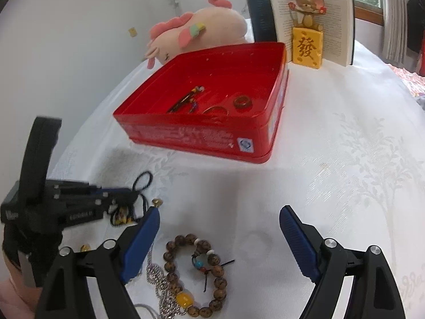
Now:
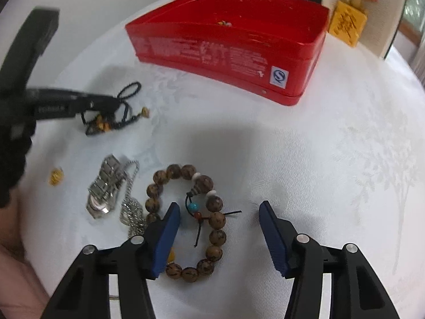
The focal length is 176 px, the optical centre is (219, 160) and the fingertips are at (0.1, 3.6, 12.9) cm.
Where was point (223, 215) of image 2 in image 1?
[221, 266]
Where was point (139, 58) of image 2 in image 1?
[133, 140]
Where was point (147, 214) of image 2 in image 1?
[167, 274]
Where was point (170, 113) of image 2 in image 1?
[168, 192]
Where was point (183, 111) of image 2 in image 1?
[178, 190]
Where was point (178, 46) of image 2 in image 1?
[161, 131]
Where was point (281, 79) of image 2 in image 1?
[248, 146]
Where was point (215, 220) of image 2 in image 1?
[215, 271]
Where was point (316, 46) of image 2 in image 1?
[271, 104]
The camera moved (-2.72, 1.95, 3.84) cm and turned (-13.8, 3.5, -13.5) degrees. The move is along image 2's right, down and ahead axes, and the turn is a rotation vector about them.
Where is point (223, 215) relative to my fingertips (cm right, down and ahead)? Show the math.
In image 1: (221, 266)
Lens distortion: too large to triangulate
Depth ≈ 11.2 cm
Right of the camera = (x - centre x) · depth / focal length = (223 - 219) · 11.2 / 176 = 0.3 cm
Down from the camera = (y - centre y) · depth / focal length = (215 - 160) · 11.2 / 176 = 3.5 cm
From the fingertips = (right, down, depth) - fingertips = (0.3, 3.5, 11.2) - (0.1, 3.6, 12.9) = (0.2, -0.1, -1.7) cm
Between the fingers? yes
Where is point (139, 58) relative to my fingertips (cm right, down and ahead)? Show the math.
In image 1: (133, 140)
Lens distortion: too large to triangulate
Depth ≈ 21.7 cm
Right of the camera ≈ -12.1 cm
Down from the camera ≈ -15.5 cm
From the fingertips = (right, down, depth) - fingertips = (-12.1, -15.5, 21.7) - (0.1, 3.6, 12.9) = (-12.2, -19.1, 8.8) cm
Between the fingers? no
